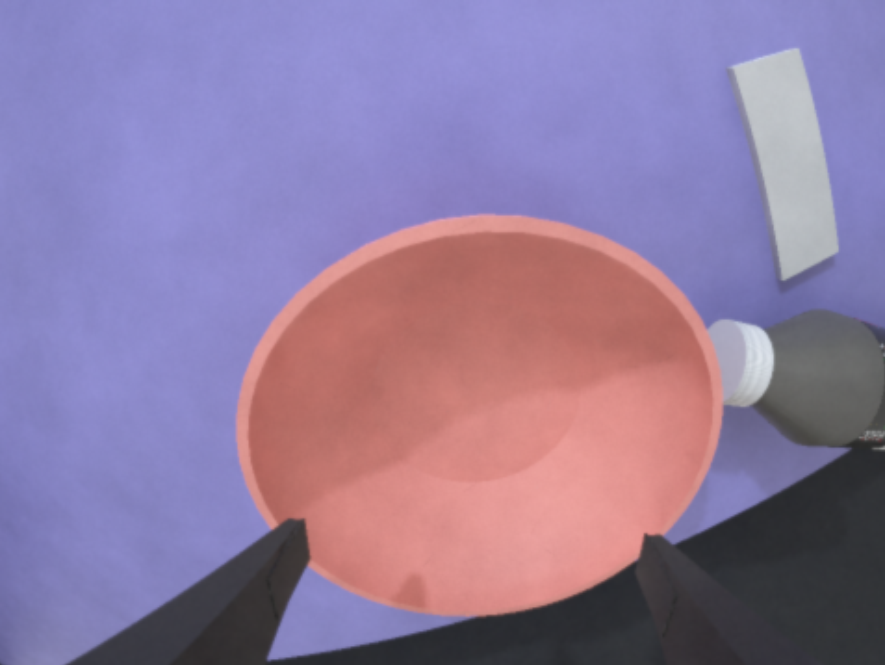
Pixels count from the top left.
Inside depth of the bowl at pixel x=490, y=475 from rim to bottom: 4cm
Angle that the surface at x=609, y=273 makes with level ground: 58°
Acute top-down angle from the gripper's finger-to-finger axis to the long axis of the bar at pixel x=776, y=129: 64°
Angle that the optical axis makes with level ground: 66°
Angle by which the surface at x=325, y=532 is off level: 63°
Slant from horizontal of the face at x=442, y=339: 0°
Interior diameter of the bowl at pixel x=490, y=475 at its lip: 14cm
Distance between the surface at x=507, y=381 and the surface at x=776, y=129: 14cm
